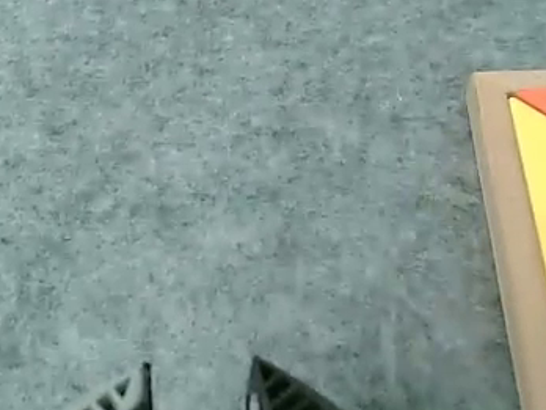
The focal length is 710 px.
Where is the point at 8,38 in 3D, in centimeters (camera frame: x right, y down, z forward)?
(-9.7, -6.1, 26.2)

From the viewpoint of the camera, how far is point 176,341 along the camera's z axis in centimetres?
19.3

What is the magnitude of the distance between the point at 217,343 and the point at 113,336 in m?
0.03

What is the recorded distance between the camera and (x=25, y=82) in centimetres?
24.8

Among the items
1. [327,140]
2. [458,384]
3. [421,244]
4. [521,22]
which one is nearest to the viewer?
[458,384]

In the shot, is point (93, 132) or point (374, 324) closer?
point (374, 324)

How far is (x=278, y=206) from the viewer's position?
218 millimetres

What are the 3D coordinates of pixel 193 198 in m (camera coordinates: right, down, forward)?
(-0.025, -0.002, 0.220)

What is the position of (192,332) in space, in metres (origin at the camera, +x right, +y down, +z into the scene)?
(-0.022, 0.035, 0.194)

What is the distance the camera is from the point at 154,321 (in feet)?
0.64

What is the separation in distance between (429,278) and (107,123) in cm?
11.6

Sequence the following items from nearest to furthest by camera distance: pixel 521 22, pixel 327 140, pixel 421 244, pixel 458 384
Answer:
pixel 458 384 < pixel 421 244 < pixel 327 140 < pixel 521 22

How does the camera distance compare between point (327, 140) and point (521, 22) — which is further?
point (521, 22)

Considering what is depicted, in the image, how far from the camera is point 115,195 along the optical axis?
0.22 meters

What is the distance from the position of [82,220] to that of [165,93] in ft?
0.19

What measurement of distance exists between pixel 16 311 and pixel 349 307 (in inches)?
3.73

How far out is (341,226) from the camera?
0.21 metres

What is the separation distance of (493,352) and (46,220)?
135mm

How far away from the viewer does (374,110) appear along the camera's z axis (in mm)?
241

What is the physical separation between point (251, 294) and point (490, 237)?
2.81 inches

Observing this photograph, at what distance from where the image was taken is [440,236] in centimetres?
21.2

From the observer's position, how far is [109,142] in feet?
0.76

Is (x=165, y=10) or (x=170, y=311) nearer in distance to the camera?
(x=170, y=311)
